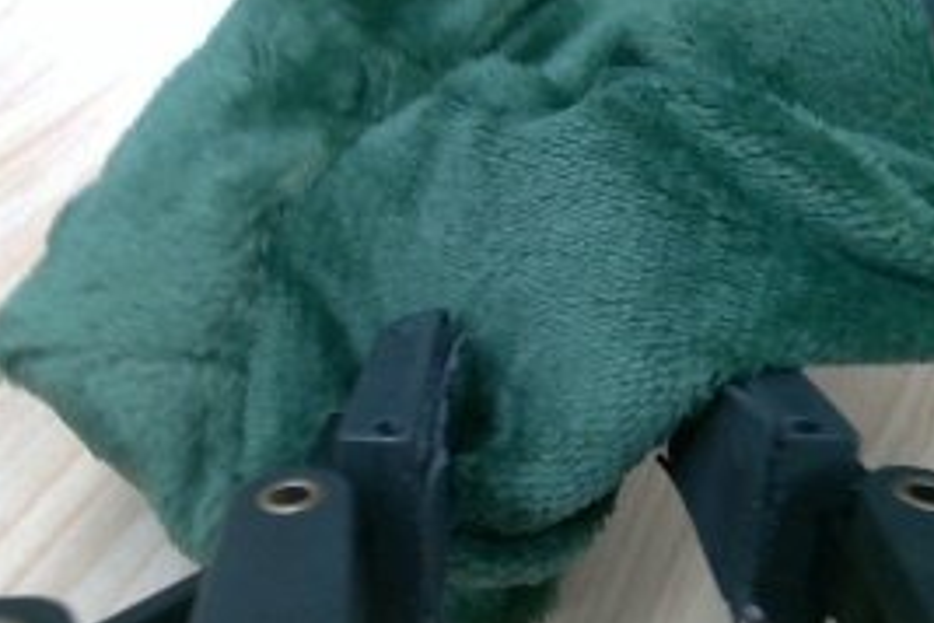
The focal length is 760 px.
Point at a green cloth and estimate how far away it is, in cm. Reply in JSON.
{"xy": [543, 127], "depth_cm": 9.6}
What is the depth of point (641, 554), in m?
0.145
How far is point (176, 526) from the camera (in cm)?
10.1
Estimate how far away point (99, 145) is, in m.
0.208
